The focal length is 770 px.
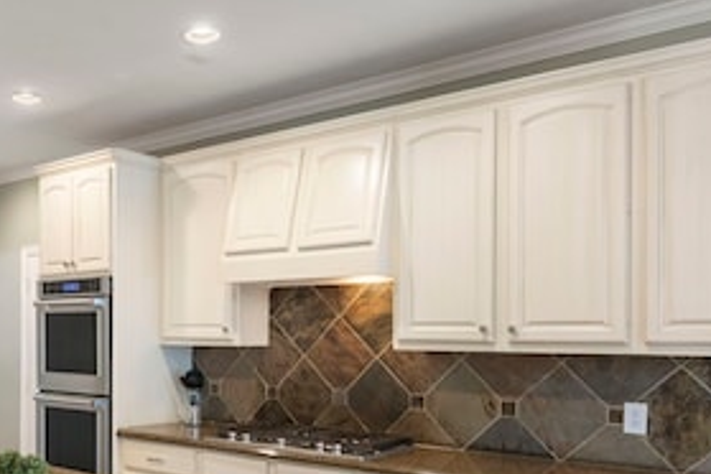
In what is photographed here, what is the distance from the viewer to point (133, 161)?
4.28 metres

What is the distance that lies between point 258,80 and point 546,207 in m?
1.51

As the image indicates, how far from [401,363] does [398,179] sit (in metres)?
0.90

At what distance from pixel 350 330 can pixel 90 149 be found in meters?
2.26

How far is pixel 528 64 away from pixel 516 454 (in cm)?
168

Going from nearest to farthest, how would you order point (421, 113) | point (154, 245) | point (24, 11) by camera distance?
point (24, 11)
point (421, 113)
point (154, 245)

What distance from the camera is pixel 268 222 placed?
155 inches

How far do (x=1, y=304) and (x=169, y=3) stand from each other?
10.9ft

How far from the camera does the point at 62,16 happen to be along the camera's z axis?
9.84 ft

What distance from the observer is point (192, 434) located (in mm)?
3904

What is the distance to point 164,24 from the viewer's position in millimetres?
3172

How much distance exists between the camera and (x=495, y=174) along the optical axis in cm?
343

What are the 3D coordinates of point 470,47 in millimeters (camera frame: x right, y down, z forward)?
(450, -799, 3670)

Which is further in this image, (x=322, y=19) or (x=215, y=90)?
(x=215, y=90)

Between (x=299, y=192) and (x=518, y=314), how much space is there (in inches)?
47.6

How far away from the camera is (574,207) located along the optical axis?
325 centimetres

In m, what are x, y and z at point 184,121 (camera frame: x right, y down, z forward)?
(-1.01, -0.68, 4.55)

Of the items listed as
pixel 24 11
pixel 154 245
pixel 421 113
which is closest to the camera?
pixel 24 11

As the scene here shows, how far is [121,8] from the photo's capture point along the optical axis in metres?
2.99

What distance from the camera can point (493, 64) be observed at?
3.76m

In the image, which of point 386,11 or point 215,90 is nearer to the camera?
point 386,11

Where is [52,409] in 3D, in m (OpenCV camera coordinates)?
(-1.76, 1.00, 4.21)

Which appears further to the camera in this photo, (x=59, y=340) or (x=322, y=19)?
(x=59, y=340)
